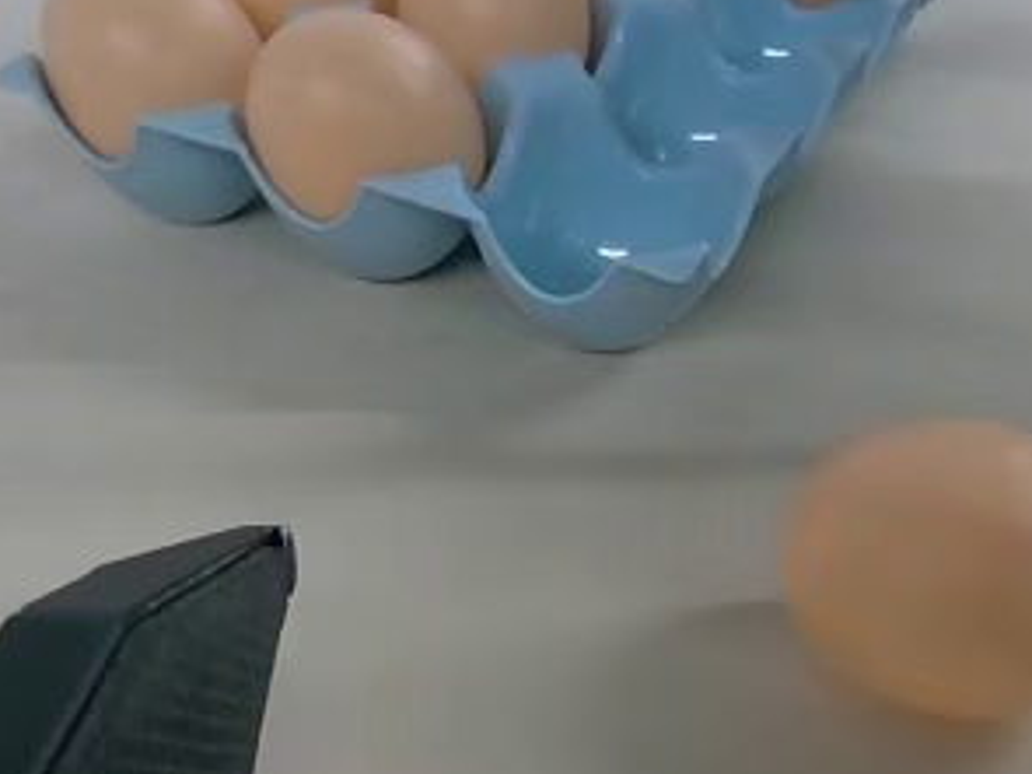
Wider than 10 millimeters? I mean the smooth tan-orange egg seen at 358,103. (Y/N)
Y
Estimate depth: the light blue egg carton seen at 638,166.
Somewhere near 248 millimeters.
